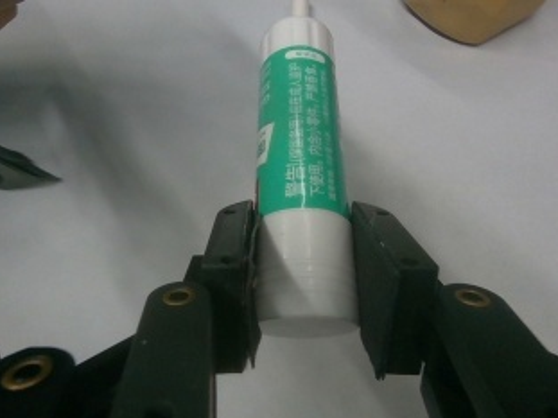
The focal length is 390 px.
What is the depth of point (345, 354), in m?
0.164
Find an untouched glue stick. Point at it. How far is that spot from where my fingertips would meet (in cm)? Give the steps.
Where the fingertips would meet: at (294, 237), depth ~ 11.2 cm
Untouched glue stick: at (304, 255), depth ~ 7.4 cm
Forward = object depth - fingertip depth = 7.4 - 11.2 = -3.8 cm
Right of the fingertips ~ -0.1 cm
Down from the fingertips ~ 0.1 cm
Straight-line distance = sqrt(forward**2 + right**2 + down**2) = sqrt((-3.8)**2 + (-0.1)**2 + 0.1**2) = 3.8 cm
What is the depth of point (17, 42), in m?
0.306
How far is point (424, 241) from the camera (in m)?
0.181
